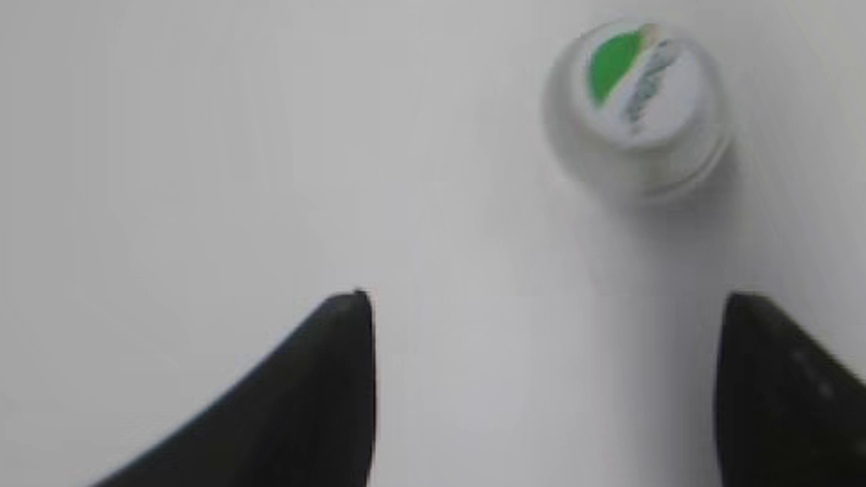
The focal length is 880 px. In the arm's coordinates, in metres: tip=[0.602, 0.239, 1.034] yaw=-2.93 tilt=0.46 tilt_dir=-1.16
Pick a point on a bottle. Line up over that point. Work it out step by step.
Bottle: at (636, 115)
Where the gripper would land: (590, 256)
Error right in the picture ≈ 0.015 m
Error up in the picture ≈ 0.047 m
Picture right, in the arm's axes = (cos(yaw), sin(yaw)) = (cos(-2.93), sin(-2.93)) = (-0.978, -0.210)
Picture up, in the arm's axes = (-sin(yaw), cos(yaw)) = (0.210, -0.978)
Move = error right × picture right + error up × picture up = 0.015 × (-0.978, -0.210) + 0.047 × (0.210, -0.978) = (-0.005, -0.049) m
Goal = tip + move = (0.602, 0.239) + (-0.005, -0.049) = (0.597, 0.190) m
Length of the move = √((-0.005)² + (-0.049)²) = 0.049 m
Lined up to begin with (within 0.02 m)? 0.049 ≥ 0.02, so no
